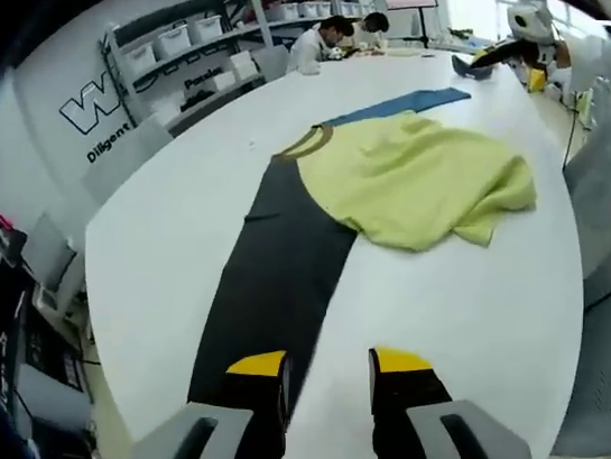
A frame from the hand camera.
In camera coordinates, pixel (268, 116) has a depth of 605 mm.
In camera coordinates, pixel (258, 209) has a depth of 314 mm.
In camera coordinates, pixel (323, 203) has a depth of 285 mm.
In camera coordinates, pixel (309, 255) has a depth of 239 mm.
In camera coordinates, pixel (484, 107) has a depth of 398 mm.
In camera coordinates, pixel (366, 416) has a depth of 127 mm.
